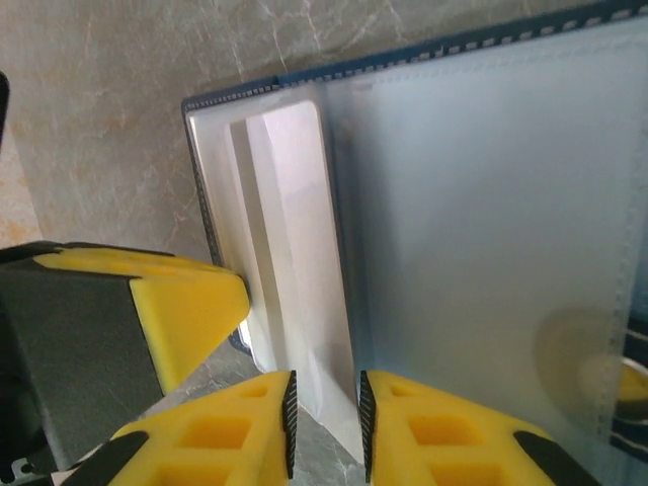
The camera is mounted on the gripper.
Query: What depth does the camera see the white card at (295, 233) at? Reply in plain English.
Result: The camera is separated from the white card at (295, 233) by 11.2 cm.
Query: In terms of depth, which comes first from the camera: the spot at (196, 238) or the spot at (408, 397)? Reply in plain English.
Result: Checking the spot at (196, 238) against the spot at (408, 397), the one with less depth is the spot at (408, 397).
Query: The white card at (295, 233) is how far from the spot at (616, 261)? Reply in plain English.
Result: In the real scene, the spot at (616, 261) and the white card at (295, 233) are separated by 7.4 cm, point to point.
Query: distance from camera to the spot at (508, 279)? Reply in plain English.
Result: The depth of the spot at (508, 279) is 8.0 cm.
